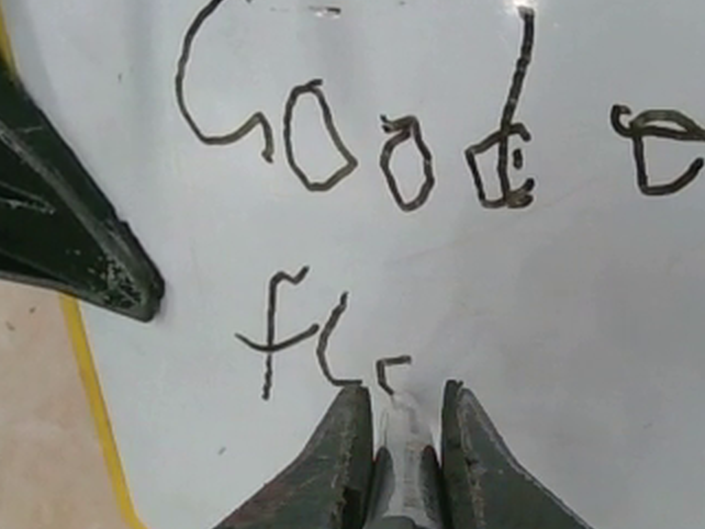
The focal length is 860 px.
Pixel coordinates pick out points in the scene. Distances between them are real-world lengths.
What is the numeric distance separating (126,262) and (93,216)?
0.047 ft

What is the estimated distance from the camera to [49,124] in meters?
0.23

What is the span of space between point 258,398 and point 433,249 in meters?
0.08

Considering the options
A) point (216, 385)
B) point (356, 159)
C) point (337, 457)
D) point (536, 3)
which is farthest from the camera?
point (216, 385)

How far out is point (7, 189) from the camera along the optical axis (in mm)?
229

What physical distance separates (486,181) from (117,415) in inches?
5.96

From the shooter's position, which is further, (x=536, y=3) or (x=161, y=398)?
(x=161, y=398)

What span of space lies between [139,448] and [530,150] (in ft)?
0.55

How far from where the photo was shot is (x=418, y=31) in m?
0.17

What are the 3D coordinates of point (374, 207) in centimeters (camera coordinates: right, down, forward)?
(0.5, -1.3, 19.5)

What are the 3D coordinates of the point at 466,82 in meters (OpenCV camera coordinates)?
(0.023, -0.036, 0.172)

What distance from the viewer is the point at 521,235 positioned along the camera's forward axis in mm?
181

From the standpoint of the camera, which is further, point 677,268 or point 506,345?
point 506,345

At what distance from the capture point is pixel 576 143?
0.17m

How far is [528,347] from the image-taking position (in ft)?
0.63

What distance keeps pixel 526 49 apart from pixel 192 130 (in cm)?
8.5

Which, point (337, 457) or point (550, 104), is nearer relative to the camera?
point (337, 457)

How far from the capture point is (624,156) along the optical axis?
0.534ft

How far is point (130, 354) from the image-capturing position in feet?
0.84

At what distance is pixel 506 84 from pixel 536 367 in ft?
0.21

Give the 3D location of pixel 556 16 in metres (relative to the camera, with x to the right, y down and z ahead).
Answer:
(0.038, -0.046, 0.157)

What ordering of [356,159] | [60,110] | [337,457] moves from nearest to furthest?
[337,457] < [356,159] < [60,110]

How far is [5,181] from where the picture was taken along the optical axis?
0.748ft
